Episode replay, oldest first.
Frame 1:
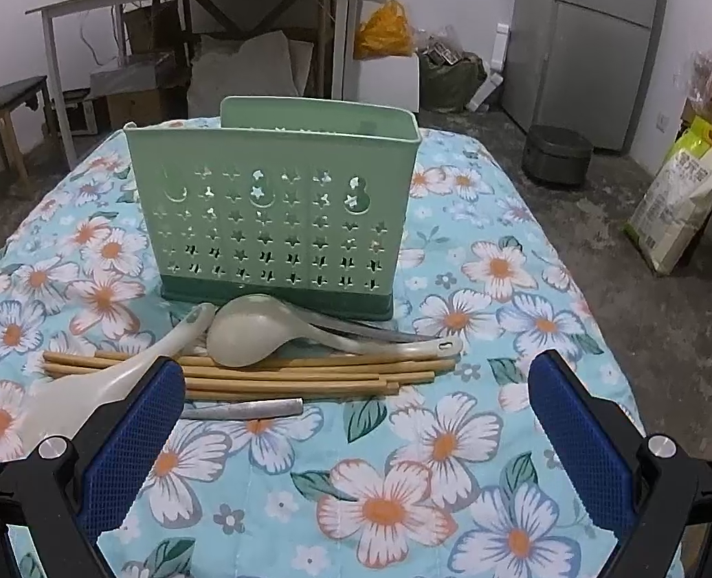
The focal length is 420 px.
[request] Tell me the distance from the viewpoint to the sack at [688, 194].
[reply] Roughly 1015mm.
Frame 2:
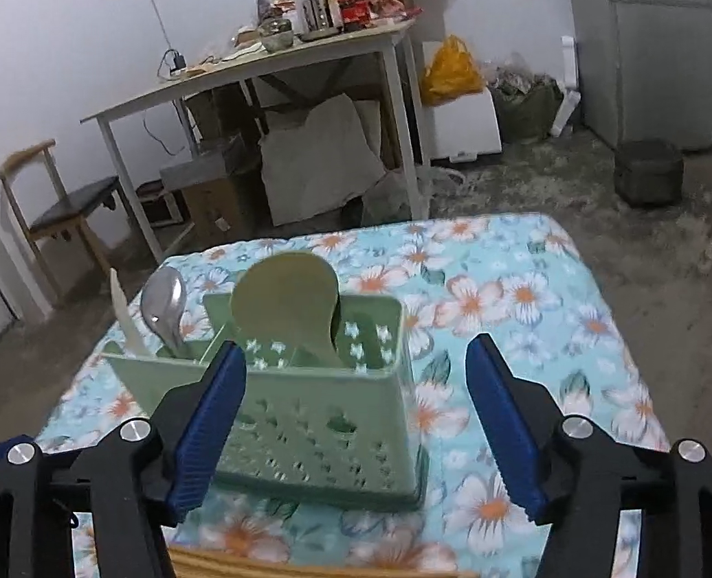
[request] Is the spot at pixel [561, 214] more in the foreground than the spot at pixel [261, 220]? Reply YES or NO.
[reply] YES
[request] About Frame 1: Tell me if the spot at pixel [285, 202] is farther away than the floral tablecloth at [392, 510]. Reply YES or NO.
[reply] YES
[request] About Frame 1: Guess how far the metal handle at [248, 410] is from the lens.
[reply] Somewhere near 249mm.
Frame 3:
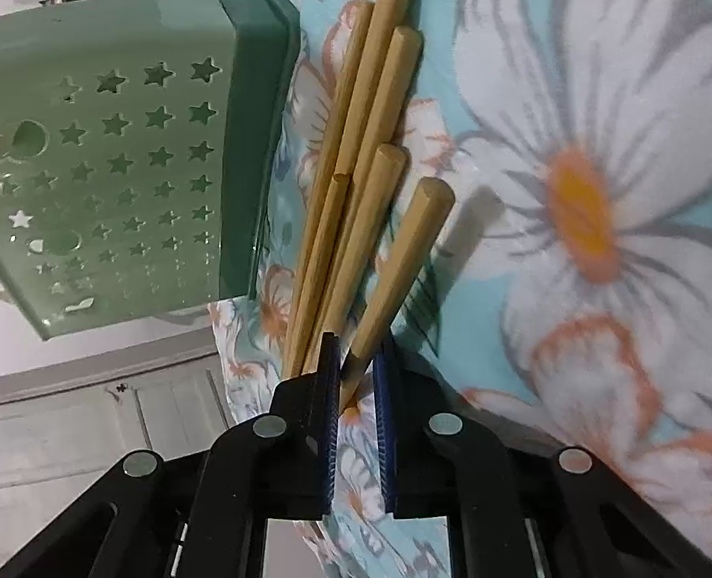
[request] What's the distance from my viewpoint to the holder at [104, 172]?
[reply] Roughly 146mm.
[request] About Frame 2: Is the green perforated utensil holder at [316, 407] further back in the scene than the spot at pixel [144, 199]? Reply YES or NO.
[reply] NO
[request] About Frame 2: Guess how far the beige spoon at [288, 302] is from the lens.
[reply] That's 224mm.
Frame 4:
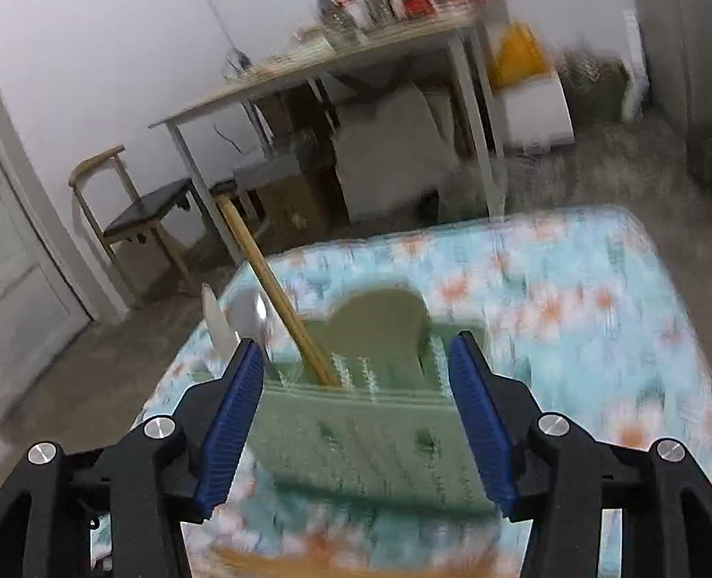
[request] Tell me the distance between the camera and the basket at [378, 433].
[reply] Roughly 206mm from the viewpoint.
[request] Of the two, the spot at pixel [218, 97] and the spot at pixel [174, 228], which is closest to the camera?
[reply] The spot at pixel [218, 97] is closer to the camera.
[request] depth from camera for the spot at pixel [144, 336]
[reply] The depth is 1609mm.
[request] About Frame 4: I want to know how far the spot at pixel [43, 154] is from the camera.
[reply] Roughly 1400mm.
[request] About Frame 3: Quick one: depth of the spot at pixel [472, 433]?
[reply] 78mm.
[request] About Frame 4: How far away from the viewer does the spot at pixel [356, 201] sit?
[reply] The spot at pixel [356, 201] sits about 1722mm away.
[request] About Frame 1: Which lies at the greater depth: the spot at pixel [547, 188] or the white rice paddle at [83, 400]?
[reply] the spot at pixel [547, 188]
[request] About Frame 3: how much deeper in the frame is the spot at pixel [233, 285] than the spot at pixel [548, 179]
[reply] It's 191mm deeper.
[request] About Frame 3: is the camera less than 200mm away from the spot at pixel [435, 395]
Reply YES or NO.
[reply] YES
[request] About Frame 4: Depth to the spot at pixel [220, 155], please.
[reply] The spot at pixel [220, 155] sits about 2165mm away.
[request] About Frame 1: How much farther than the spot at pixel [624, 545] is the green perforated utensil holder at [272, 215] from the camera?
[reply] Roughly 219mm.
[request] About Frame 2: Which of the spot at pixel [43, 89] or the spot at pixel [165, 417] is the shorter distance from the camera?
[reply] The spot at pixel [165, 417] is closer to the camera.
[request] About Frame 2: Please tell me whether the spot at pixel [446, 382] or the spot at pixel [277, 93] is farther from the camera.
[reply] The spot at pixel [277, 93], I'd say.
